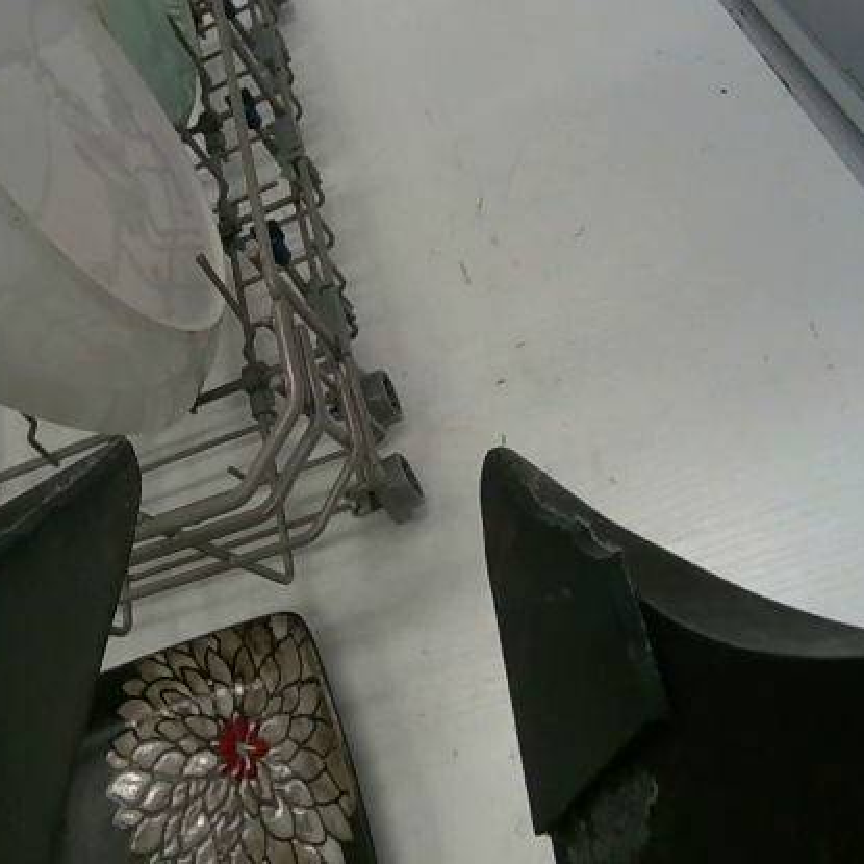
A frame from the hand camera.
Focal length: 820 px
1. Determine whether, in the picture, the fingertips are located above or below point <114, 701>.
above
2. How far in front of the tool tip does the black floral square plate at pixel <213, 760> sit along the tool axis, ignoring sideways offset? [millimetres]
about 17mm
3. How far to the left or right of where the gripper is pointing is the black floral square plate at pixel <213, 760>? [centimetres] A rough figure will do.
left 5cm
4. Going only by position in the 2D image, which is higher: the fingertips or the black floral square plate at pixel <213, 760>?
the fingertips
